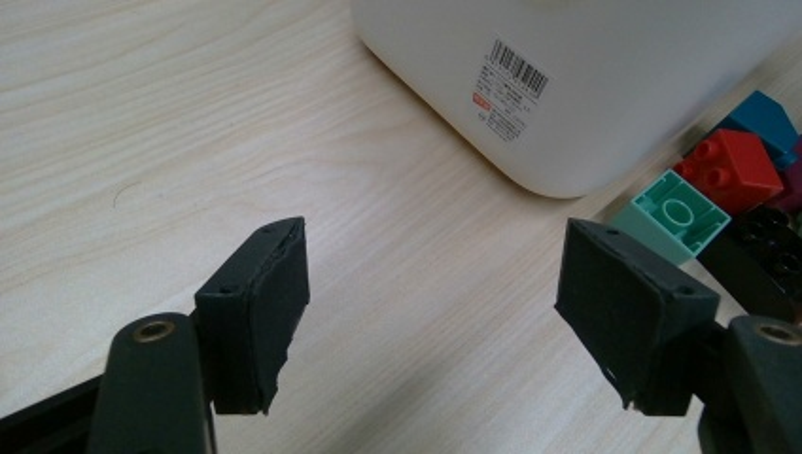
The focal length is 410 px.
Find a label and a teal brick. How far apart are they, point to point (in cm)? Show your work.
Label: at (511, 82), depth ≈ 14.9 cm
Teal brick: at (670, 218), depth ≈ 16.8 cm
Offset across the image ≈ 8.6 cm
Depth offset = 16.8 - 14.9 = 1.9 cm
Total distance = √(offset across the image² + depth offset²) = √(8.6² + 1.9²) = 8.8 cm
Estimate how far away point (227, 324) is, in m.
0.068
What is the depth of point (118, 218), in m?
0.164
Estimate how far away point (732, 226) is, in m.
0.174
